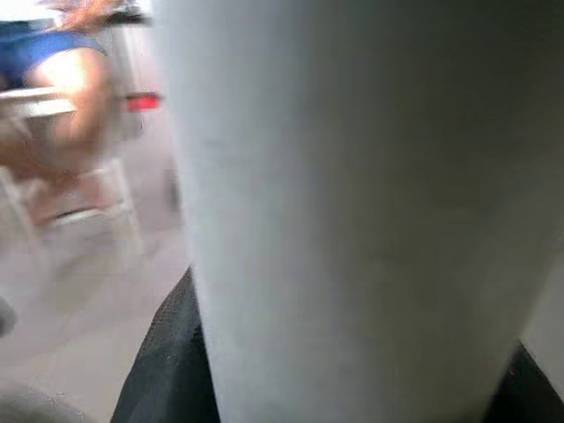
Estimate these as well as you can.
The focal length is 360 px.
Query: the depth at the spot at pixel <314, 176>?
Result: 0.047 m.
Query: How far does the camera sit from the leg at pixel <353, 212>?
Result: The leg at pixel <353, 212> sits about 0.048 m away.
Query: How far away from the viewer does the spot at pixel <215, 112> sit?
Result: Looks like 0.049 m.
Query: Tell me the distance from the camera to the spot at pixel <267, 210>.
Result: Approximately 0.051 m.
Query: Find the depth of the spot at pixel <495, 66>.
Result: The spot at pixel <495, 66> sits about 0.042 m away.
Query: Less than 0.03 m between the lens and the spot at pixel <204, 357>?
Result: No.
